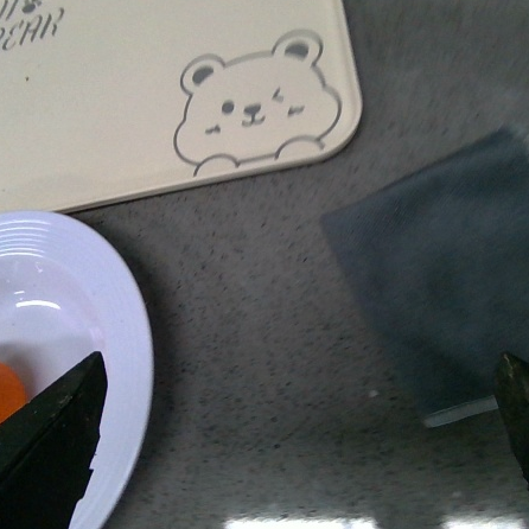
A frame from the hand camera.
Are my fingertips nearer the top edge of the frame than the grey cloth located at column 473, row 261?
no
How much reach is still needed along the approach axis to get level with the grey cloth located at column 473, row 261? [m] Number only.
0.132
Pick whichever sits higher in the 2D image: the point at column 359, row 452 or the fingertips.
the fingertips
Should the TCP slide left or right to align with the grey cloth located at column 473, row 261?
right
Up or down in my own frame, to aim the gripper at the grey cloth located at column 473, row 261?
down
